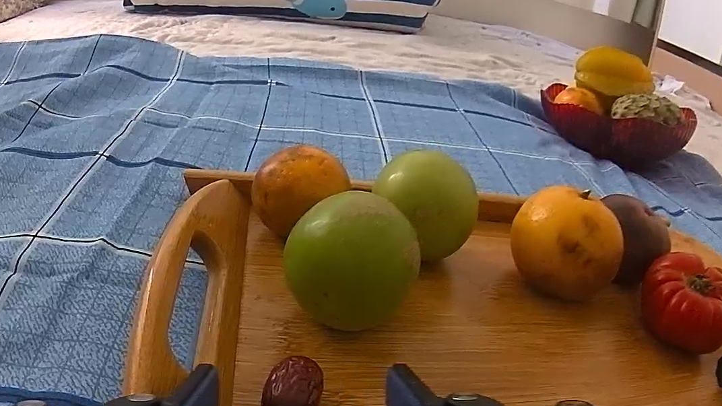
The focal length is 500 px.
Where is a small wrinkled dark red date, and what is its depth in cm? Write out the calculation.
Pixel: (294, 382)
Edge pixels: (263, 387), (319, 400)
Apparent size = sqrt((319 - 263)^2 + (400 - 387)^2) = 57 px
Real size ≈ 2.0 cm
Depth = focal length * real size / apparent size = 500 * 2.0 / 57 = 17.5 cm
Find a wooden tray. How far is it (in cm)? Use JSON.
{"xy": [470, 327], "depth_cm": 23.1}
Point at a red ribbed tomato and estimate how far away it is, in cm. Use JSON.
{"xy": [683, 297], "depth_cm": 21.1}
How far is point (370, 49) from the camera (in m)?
0.82
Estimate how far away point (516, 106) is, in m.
0.60
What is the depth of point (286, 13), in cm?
100.6
